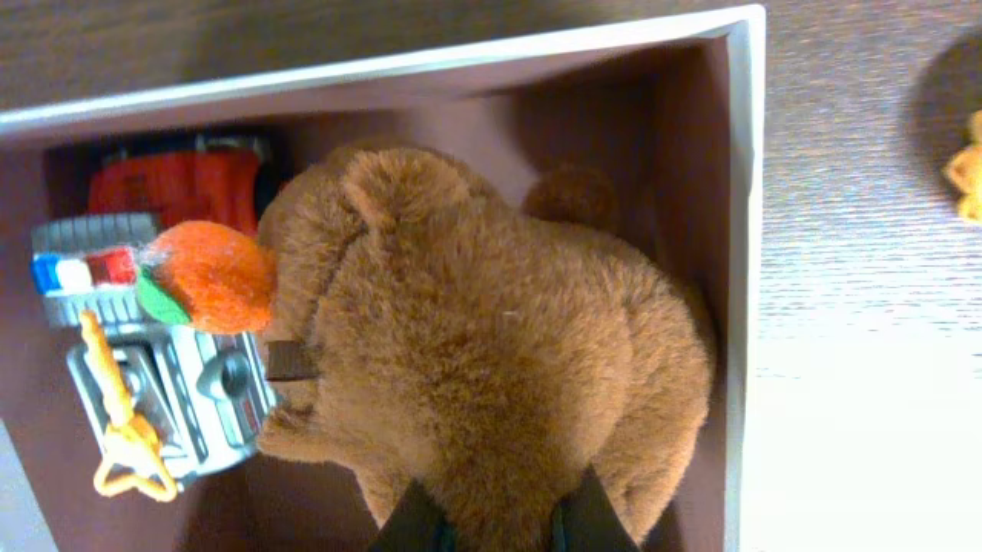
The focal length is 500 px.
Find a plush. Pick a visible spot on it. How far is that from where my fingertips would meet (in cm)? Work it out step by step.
Where the fingertips would meet: at (485, 456), depth ≈ 9.5 cm
Plush: at (491, 338), depth ≈ 7.5 cm
Ahead = object depth - fingertip depth = 7.5 - 9.5 = -2.0 cm
Right of the fingertips ≈ 0.1 cm
Down from the fingertips ≈ -2.5 cm
Straight-line distance = √(ahead² + right² + down²) = √((-2.0)² + 0.1² + (-2.5)²) = 3.2 cm
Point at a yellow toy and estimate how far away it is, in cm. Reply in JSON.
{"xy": [968, 169], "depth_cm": 15.6}
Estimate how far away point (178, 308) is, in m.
0.089
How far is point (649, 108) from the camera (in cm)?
16.4
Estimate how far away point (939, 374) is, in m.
0.180
